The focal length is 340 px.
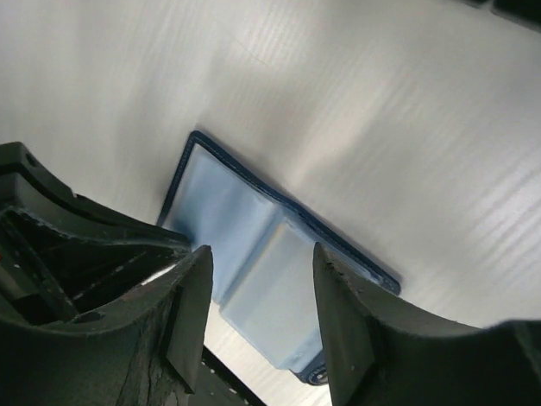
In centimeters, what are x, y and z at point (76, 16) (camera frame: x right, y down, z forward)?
(-14.0, -13.4, 24.2)

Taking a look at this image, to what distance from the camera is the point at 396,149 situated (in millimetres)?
169

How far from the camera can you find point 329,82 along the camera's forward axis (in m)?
0.176

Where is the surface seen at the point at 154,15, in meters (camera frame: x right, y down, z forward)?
(-0.073, -0.118, 0.212)

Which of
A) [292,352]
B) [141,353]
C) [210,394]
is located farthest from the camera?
[210,394]

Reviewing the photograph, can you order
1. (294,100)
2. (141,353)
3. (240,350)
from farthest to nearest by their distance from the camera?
(240,350) → (294,100) → (141,353)

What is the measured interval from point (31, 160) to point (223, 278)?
0.133 meters

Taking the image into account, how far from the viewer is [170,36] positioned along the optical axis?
0.211 m

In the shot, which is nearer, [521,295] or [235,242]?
[521,295]

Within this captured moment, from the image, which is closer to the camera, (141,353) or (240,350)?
(141,353)

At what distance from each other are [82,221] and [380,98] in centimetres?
16.6

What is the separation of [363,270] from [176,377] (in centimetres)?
12.7

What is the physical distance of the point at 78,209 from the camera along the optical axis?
0.596 ft

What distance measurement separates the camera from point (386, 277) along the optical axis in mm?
187

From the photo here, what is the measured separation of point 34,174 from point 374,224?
0.175 m

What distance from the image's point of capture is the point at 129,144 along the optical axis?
0.251 m

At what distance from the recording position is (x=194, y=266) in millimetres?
112

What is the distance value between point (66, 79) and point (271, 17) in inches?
7.09

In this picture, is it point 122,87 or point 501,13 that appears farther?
point 122,87

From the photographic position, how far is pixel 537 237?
152mm

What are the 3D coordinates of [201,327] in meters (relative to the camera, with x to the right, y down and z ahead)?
(-0.025, 0.045, 0.121)

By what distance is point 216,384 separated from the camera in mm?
278

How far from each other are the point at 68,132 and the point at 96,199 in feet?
0.195
